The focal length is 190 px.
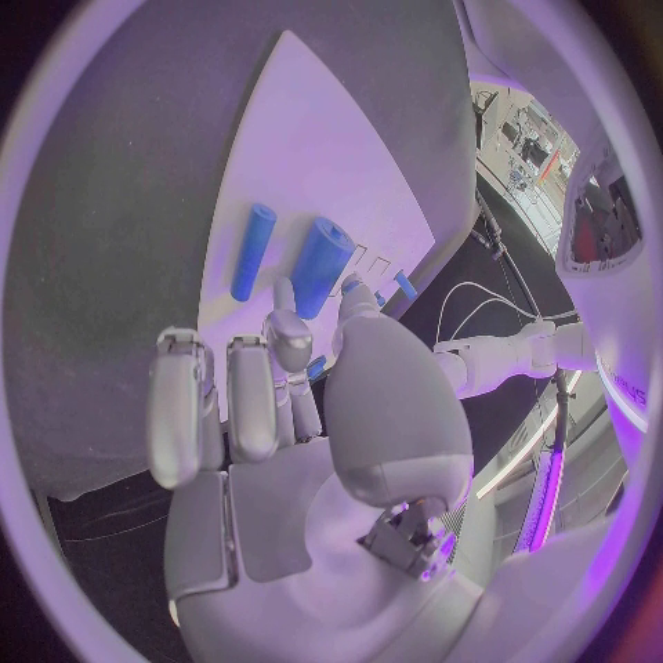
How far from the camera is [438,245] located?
0.36m

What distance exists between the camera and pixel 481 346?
34.4 centimetres

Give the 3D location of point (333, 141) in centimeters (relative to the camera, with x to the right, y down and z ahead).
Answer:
(0.5, -9.0, 8.9)

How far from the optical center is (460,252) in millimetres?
612

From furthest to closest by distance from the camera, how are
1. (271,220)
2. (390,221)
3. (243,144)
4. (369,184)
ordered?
(390,221) > (369,184) > (271,220) > (243,144)

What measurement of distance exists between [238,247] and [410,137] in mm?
154

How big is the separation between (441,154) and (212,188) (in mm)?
222

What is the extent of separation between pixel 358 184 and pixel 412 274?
30.9 cm

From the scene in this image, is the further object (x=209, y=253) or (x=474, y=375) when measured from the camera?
(x=474, y=375)

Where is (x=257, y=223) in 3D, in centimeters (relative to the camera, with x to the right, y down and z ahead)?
(-3.6, -4.7, 9.1)

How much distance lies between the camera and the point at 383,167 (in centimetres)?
12.4

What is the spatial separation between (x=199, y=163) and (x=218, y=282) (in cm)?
6.4

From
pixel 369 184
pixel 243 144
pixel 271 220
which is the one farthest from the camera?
pixel 369 184

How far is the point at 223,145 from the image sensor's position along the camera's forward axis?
0.06 metres

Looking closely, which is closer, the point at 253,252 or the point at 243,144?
the point at 243,144

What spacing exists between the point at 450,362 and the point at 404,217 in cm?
29.8

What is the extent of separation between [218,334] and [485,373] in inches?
19.38

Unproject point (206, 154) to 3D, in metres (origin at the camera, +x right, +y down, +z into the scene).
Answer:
(-0.055, -0.066, 0.061)

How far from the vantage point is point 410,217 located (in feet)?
0.66

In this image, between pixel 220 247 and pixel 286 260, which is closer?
pixel 220 247

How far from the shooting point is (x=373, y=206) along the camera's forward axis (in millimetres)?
149

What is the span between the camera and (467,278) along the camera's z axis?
2.042ft

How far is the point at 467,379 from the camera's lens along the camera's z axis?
34.2cm
